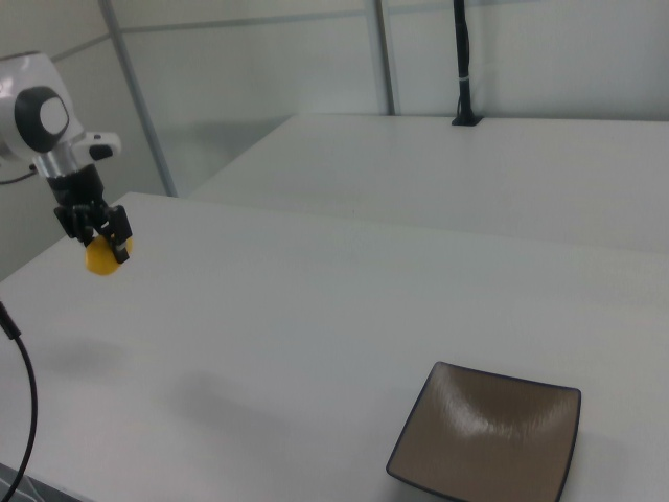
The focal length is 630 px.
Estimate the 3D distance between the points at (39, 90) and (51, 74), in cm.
5.8
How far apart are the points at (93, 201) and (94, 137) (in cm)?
10.0
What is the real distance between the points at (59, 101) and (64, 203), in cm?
17.2
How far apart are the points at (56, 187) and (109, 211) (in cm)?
8.5
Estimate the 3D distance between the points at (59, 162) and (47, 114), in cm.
10.7
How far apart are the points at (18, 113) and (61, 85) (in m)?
0.125
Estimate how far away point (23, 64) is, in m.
0.885
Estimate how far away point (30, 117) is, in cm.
84.1
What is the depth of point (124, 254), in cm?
106.7
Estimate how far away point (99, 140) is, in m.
0.978
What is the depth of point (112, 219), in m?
1.008
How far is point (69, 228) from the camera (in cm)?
107.7
